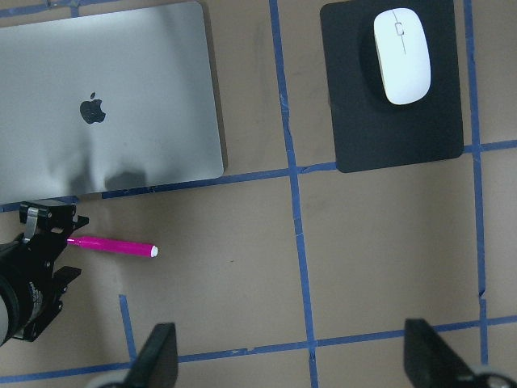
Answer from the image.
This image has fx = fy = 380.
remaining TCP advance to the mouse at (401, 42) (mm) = 308
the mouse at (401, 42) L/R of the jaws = right
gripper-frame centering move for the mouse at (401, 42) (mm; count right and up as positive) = [153, 204]
